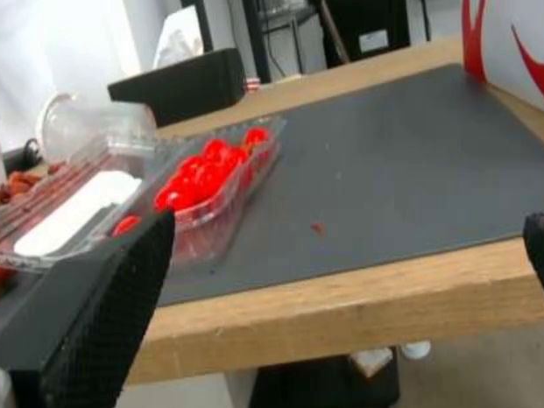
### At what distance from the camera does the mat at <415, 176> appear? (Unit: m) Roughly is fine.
The camera is 0.29 m from the mat at <415, 176>.

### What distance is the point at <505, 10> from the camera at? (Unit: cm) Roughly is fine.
About 33 cm.

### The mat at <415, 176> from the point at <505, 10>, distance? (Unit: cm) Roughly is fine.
Straight line: 14 cm.

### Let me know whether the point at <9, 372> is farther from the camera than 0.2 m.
nope

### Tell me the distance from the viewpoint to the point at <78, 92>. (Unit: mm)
The point at <78, 92> sits about 910 mm away.

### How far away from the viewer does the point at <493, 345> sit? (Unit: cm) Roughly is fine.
Its depth is about 119 cm.

